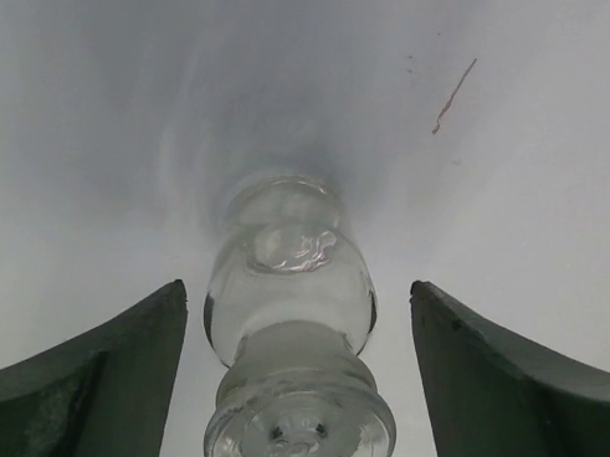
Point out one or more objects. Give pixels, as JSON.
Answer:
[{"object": "small clear beaker", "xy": [292, 350]}]

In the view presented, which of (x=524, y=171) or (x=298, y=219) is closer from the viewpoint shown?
(x=298, y=219)

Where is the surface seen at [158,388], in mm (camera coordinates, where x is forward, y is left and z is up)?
(123, 37, -41)

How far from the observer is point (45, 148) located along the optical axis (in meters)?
0.149

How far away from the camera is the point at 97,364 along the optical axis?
3.46 inches

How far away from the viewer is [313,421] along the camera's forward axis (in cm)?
9.4

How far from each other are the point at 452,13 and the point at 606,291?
5.14 inches

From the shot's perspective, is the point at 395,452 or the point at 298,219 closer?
the point at 298,219

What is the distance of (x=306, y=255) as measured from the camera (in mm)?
125

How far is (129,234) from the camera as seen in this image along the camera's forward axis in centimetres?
16.5

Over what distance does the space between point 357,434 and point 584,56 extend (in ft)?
0.431

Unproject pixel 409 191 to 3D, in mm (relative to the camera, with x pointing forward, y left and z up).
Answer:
(166, -36, 12)

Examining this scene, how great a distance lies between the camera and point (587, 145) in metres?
0.164

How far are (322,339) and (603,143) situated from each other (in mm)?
125

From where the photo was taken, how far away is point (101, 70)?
13.9 centimetres

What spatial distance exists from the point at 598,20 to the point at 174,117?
13.0cm

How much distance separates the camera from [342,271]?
0.127 m

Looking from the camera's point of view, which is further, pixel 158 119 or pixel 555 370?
pixel 158 119
